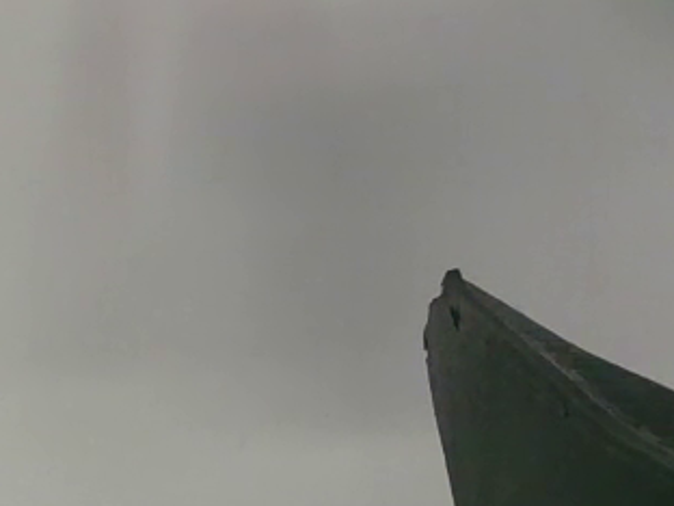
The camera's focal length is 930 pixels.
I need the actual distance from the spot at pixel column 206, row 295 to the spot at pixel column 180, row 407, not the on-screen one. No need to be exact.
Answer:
0.03 metres
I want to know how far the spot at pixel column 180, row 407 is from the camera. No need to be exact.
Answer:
0.25 metres
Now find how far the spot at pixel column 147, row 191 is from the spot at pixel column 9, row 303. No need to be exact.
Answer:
0.05 metres
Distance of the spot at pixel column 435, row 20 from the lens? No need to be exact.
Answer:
0.28 metres
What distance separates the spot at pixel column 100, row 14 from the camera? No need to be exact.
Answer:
0.28 metres
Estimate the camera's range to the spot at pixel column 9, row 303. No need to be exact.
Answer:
0.26 metres
